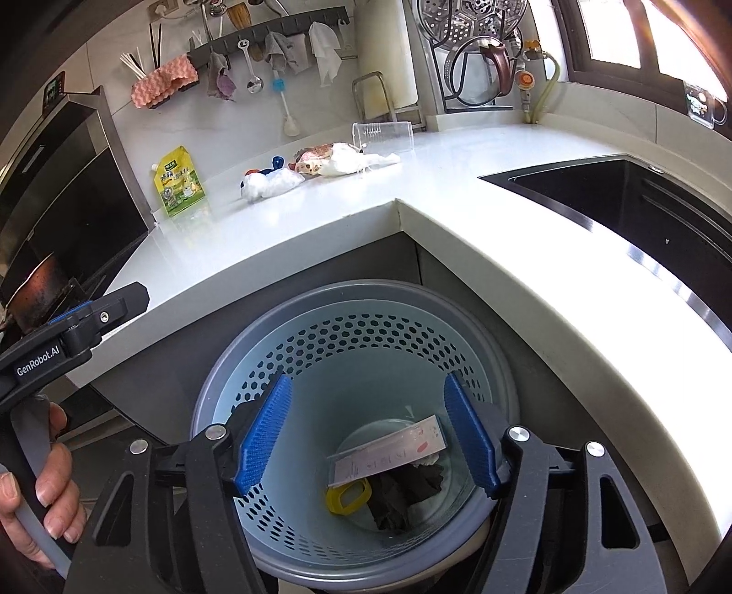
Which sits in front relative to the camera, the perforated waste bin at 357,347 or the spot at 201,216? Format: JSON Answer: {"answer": "perforated waste bin at 357,347"}
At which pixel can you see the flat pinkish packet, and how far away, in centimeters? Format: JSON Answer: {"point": [388, 450], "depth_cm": 35.2}
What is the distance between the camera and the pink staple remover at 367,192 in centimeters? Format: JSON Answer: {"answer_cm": null}
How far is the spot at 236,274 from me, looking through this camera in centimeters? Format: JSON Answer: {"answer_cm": 24.5}
